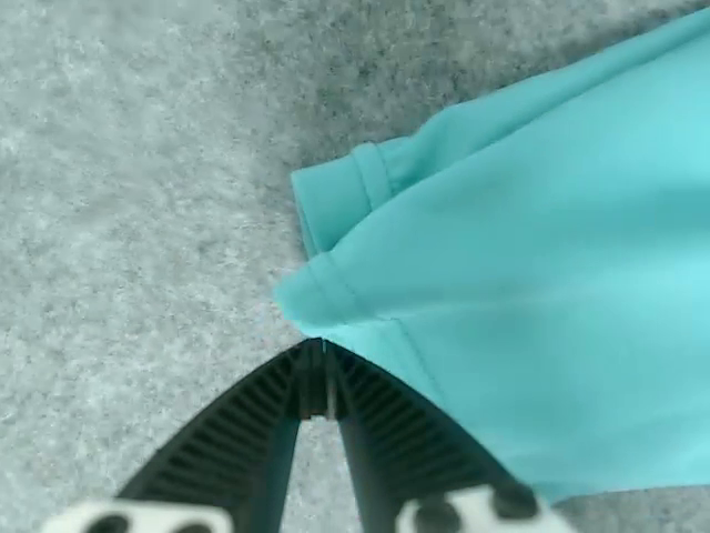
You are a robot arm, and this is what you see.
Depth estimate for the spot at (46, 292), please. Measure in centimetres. about 18.1 centimetres
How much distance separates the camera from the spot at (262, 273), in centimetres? about 17.6 centimetres
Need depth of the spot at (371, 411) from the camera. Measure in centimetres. about 10.2 centimetres
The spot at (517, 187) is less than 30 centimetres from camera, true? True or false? true
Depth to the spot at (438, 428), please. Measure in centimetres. about 9.5 centimetres
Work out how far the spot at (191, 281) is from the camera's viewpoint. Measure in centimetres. about 17.8 centimetres
